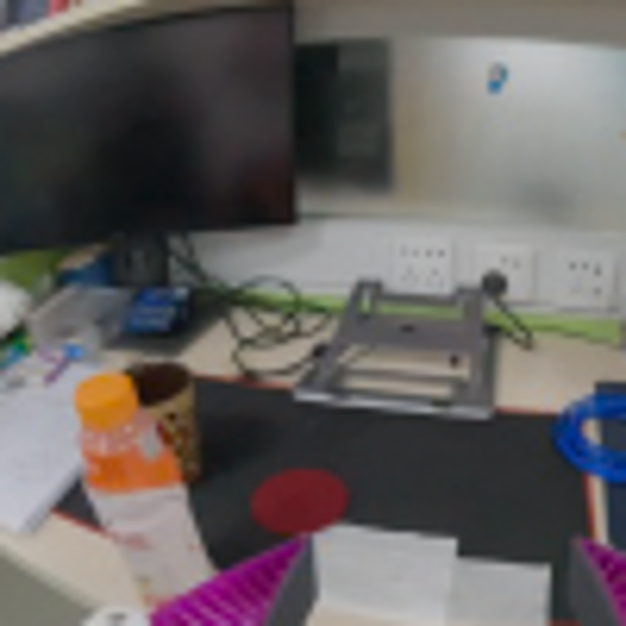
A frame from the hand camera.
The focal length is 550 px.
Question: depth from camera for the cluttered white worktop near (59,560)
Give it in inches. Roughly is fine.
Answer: 17

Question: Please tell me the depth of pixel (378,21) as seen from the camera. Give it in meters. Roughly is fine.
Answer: 0.69

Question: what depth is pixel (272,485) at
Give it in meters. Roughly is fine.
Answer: 0.50

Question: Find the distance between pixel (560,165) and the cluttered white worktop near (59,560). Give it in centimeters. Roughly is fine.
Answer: 76

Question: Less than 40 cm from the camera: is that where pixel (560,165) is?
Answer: No

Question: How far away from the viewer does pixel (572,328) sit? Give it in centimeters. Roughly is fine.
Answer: 72

